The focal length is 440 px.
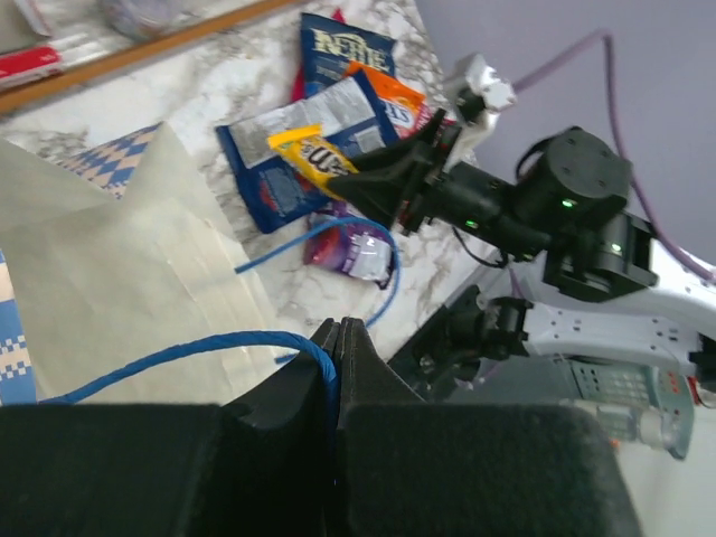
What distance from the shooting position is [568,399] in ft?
3.194

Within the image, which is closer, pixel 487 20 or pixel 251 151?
pixel 251 151

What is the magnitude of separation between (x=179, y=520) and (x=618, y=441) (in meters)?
1.056

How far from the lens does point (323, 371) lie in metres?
0.096

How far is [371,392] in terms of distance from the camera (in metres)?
0.084

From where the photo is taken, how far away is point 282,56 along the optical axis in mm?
564

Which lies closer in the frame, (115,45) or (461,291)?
(115,45)

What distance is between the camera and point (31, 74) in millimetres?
360

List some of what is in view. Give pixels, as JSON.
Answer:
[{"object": "blue cord handle", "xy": [192, 348]}]

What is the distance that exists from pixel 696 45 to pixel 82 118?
74.9cm

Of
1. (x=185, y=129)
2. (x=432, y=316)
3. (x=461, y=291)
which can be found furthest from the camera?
(x=461, y=291)

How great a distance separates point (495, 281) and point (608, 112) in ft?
1.094

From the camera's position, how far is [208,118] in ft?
1.616

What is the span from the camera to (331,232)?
549 millimetres

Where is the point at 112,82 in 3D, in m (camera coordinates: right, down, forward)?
(-0.248, -0.191, 0.431)

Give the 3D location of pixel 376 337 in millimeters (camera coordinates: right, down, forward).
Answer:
(20, 90, 628)

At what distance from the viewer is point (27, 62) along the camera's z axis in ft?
1.163

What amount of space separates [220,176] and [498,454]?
51.0 cm
